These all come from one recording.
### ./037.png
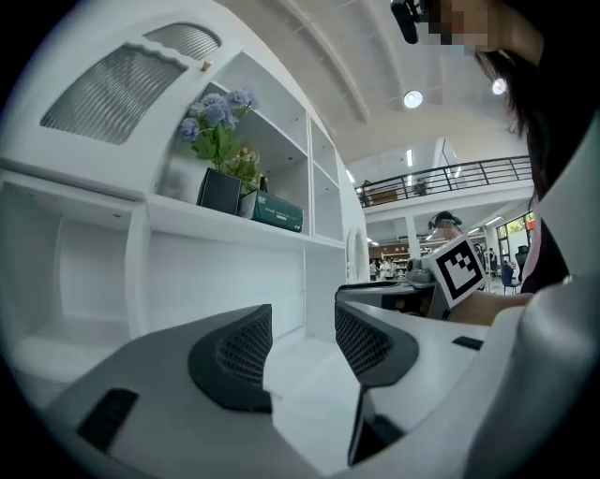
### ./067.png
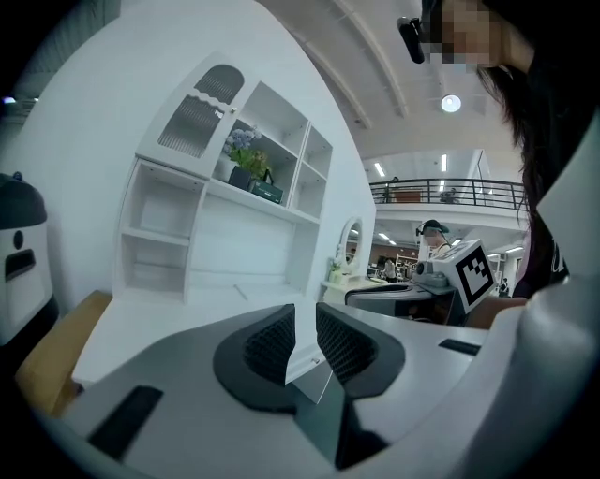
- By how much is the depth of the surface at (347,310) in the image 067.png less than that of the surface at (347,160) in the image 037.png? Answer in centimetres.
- 498.8 centimetres
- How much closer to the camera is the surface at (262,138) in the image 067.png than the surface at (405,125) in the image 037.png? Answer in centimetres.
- 300.8 centimetres
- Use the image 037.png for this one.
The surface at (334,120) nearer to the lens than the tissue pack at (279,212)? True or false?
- False
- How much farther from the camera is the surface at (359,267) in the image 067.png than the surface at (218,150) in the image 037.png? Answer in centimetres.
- 186.0 centimetres
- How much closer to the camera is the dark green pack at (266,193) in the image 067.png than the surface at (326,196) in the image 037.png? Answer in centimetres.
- 10.5 centimetres
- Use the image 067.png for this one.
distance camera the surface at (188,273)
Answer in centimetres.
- 45.8 centimetres
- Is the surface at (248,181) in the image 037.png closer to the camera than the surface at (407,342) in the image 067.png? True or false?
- False
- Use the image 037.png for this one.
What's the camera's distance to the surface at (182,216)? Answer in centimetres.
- 19.6 centimetres
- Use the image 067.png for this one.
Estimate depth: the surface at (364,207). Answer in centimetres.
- 209.4 centimetres
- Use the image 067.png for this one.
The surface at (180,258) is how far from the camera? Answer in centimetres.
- 59.7 centimetres
